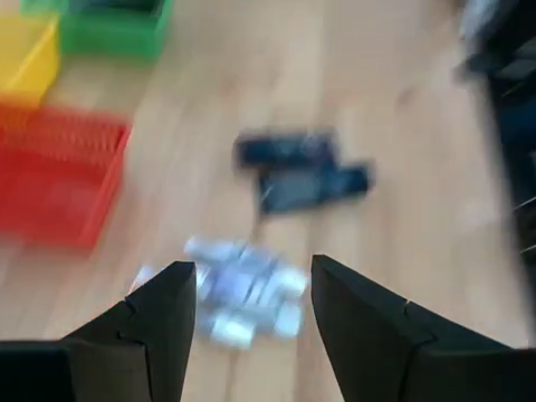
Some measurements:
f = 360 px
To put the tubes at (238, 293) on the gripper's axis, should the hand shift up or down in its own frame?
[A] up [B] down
B
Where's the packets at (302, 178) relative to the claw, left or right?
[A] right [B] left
A
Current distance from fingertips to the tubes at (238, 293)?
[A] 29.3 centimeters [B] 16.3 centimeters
B
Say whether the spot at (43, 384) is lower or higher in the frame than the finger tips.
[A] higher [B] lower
B
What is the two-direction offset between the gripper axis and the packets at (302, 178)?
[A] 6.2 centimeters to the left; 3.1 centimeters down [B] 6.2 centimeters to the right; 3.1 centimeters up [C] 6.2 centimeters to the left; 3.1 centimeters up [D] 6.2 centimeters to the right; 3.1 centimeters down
D
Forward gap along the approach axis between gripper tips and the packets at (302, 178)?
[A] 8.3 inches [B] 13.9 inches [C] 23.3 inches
A
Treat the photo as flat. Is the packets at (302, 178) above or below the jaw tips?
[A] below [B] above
B
